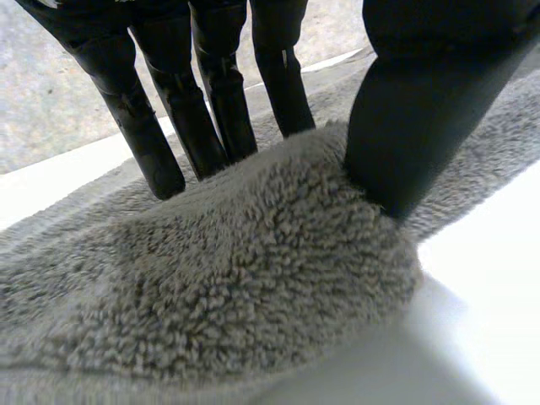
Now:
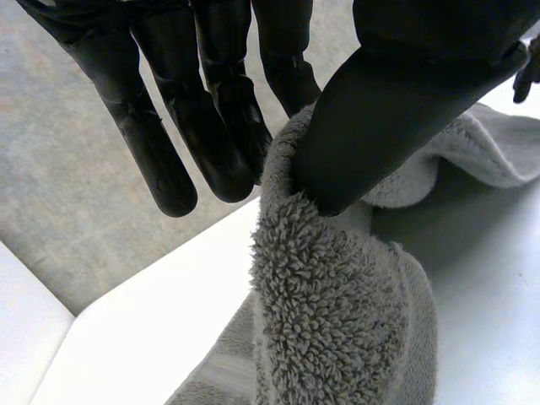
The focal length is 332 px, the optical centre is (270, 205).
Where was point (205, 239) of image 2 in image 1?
[62, 159]
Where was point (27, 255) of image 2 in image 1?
out of view
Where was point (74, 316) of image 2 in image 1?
out of view
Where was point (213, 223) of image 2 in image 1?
[83, 144]
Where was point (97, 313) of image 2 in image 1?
out of view
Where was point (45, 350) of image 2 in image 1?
out of view
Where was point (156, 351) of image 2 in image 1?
out of view
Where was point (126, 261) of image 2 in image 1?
out of view
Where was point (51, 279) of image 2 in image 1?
out of view
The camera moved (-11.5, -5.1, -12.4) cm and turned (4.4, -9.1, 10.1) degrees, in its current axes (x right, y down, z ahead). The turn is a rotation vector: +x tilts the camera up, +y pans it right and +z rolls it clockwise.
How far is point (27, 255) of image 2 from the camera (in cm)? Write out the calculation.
Match in image 1: out of view, so can't triangulate
Depth by eye ≈ 67.3 cm
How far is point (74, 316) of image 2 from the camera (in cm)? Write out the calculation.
Match in image 1: out of view, so can't triangulate
Depth by eye ≈ 70.9 cm
